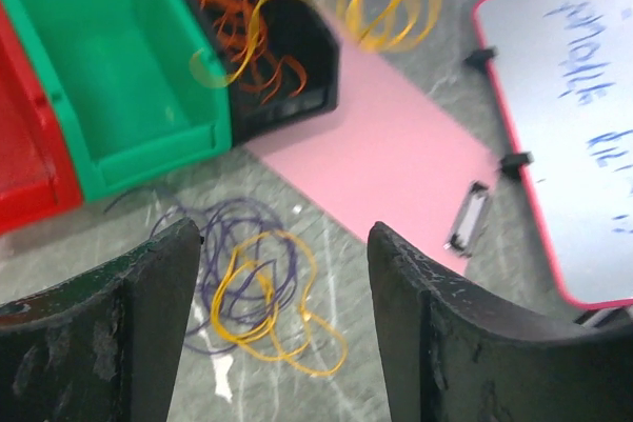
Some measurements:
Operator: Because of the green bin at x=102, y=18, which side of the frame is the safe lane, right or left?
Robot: Right
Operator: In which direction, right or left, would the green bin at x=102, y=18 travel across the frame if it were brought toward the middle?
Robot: Right
